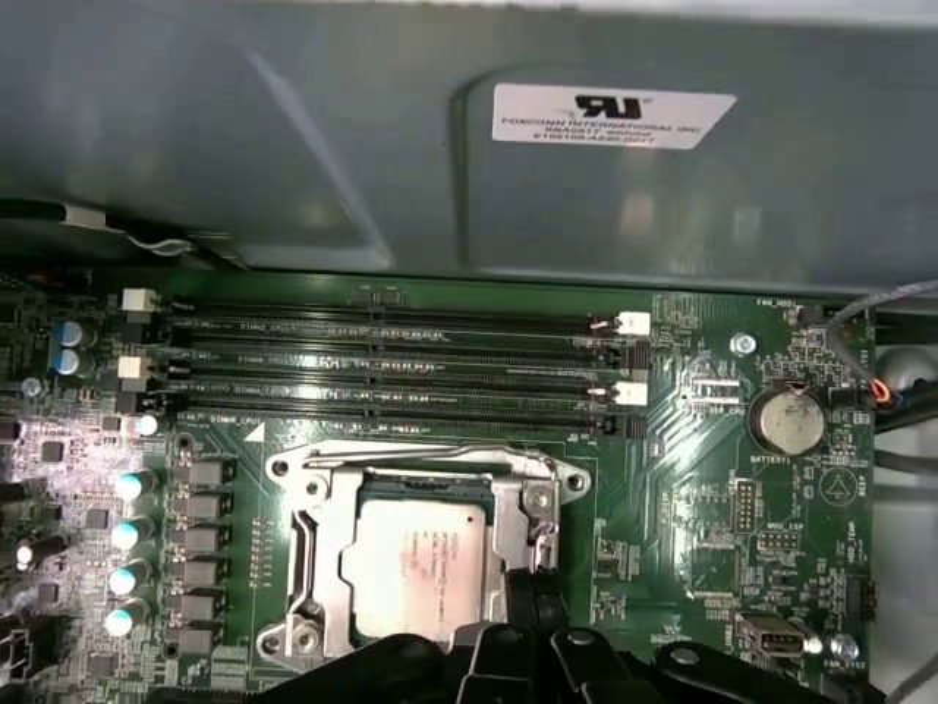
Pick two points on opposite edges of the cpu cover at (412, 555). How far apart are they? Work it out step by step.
True size ≈ 8.2 cm
Endpoints: (290, 554), (556, 558)
Size in the image = √((556 − 290)² + (558 − 554)²) = 266 px
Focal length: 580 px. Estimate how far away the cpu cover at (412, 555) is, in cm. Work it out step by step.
Distance = focal length × true size / size in the image = 580 × 8.2 / 266 = 17.9 cm
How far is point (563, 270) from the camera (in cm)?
17.2
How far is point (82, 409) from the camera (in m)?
0.186
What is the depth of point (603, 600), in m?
0.183
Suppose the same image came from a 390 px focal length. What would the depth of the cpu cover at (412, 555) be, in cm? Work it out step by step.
Distance = focal length × true size / size in the image = 390 × 8.2 / 266 = 12.0 cm
